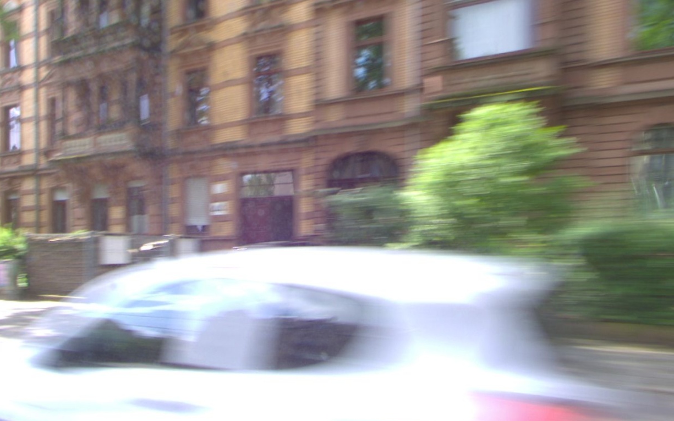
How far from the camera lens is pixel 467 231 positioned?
10.1m

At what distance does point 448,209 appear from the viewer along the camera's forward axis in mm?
9612

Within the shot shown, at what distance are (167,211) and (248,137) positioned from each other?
4.12 m

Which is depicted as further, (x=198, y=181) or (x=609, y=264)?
(x=198, y=181)

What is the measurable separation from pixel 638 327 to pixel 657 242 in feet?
3.90

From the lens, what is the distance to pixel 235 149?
1776 centimetres

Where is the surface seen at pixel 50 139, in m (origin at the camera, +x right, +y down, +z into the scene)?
(-12.09, -2.91, 21.93)

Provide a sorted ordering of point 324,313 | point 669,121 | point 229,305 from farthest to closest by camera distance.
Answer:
point 669,121, point 324,313, point 229,305

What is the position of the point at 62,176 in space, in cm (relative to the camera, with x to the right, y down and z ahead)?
(-1051, -126, 1981)

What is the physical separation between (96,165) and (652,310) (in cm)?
1737

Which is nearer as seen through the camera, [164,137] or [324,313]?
[324,313]

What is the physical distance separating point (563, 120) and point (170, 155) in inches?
490

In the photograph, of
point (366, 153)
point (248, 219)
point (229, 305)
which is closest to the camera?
point (229, 305)

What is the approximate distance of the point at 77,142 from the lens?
64.1 ft

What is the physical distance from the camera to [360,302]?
6.88 ft

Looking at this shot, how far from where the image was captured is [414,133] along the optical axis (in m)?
15.6

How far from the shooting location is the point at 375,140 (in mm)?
16168

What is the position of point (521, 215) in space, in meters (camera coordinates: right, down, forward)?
(3.08, 0.10, 9.55)

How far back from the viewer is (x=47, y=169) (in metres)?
21.6

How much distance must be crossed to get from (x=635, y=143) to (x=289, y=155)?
362 inches

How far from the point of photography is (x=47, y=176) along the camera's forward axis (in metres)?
21.8

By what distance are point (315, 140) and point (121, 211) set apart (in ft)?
27.2

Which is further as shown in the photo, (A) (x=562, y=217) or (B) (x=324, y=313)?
(A) (x=562, y=217)
